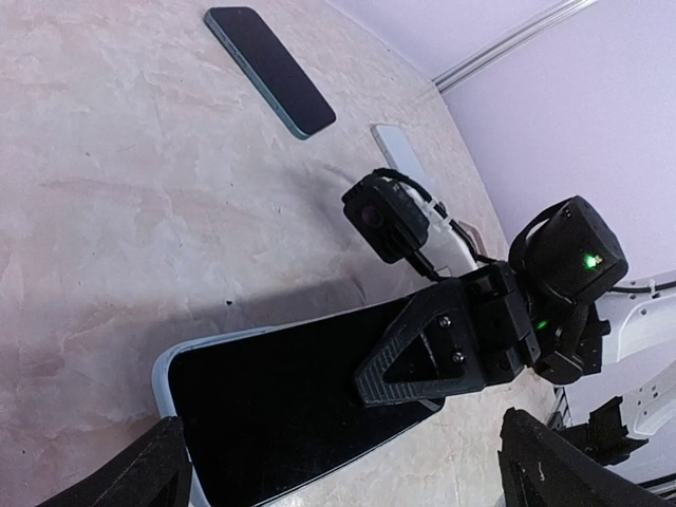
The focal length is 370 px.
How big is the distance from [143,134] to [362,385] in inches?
6.96

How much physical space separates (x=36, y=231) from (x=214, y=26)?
0.226 m

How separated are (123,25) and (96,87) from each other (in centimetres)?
6.9

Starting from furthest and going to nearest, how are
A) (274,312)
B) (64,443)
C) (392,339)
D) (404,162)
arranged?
(404,162)
(274,312)
(392,339)
(64,443)

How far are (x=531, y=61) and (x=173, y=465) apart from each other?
0.916 metres

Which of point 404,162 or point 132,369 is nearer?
point 132,369

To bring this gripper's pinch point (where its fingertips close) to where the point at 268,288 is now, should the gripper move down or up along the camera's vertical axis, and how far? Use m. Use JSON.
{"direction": "up", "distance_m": 0.031}

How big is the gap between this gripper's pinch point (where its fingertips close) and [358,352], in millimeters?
82

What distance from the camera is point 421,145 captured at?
0.505 meters

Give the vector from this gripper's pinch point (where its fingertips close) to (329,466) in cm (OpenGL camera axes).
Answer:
(-0.6, -4.0, -4.8)

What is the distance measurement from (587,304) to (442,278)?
0.115 meters

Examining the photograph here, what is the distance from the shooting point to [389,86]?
51.5 cm

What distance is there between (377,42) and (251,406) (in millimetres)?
635

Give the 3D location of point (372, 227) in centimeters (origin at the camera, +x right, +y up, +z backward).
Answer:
(2.1, 1.6, -23.1)

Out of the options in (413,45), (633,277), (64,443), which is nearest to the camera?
(64,443)

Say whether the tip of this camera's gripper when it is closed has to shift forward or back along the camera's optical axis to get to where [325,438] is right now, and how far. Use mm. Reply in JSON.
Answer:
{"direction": "forward", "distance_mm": 53}

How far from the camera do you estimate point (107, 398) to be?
123 millimetres

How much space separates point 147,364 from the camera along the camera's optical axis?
0.467ft

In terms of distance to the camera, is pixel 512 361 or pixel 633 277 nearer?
pixel 512 361

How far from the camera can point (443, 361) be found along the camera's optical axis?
198 millimetres

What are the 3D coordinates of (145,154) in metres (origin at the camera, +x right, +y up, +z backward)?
(-0.106, 0.054, -0.180)

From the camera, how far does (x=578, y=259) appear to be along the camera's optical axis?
21.4cm

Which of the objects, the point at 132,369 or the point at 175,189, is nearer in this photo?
the point at 132,369

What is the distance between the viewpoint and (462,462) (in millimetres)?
282

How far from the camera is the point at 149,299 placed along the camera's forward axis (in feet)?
0.508

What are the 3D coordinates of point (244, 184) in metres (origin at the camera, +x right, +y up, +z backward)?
(-0.060, 0.044, -0.228)

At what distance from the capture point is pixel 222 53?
26.2 cm
